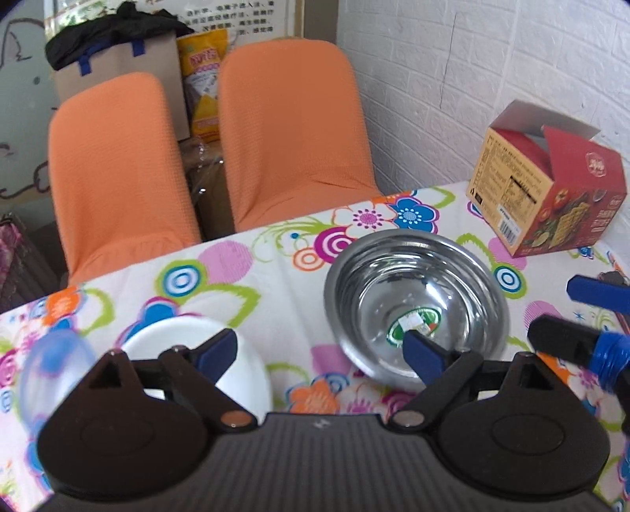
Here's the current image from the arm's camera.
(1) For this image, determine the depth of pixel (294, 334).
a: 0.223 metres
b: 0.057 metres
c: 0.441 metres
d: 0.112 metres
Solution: a: 0.223 metres
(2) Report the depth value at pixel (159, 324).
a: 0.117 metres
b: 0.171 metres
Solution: b: 0.171 metres
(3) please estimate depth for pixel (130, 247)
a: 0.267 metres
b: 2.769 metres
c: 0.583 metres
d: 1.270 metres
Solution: c: 0.583 metres
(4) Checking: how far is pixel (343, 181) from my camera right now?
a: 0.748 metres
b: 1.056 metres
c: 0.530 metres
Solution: a: 0.748 metres
